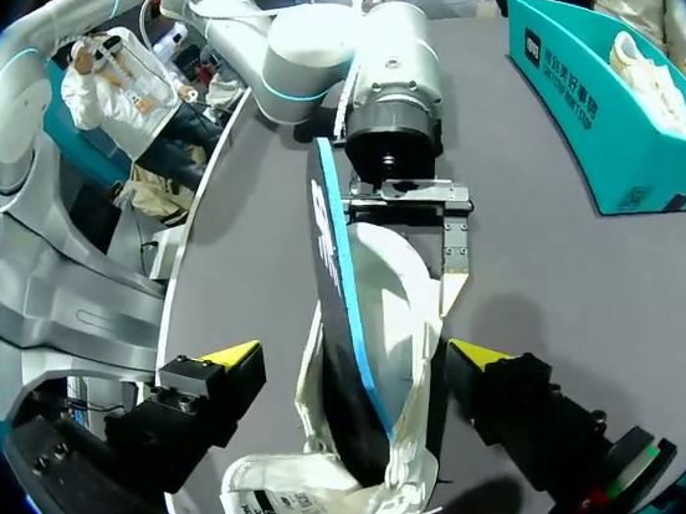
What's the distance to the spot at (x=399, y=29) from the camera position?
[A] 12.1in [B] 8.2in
B
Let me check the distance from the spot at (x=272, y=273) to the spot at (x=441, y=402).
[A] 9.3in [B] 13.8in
A
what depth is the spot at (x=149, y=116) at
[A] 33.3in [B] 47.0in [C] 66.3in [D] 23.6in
A
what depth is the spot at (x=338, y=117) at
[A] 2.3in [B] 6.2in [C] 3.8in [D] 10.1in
D
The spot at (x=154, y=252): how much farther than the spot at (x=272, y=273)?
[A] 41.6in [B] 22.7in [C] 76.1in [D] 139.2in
B
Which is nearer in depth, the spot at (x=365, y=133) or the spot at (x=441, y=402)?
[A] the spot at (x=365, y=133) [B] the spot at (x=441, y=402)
A
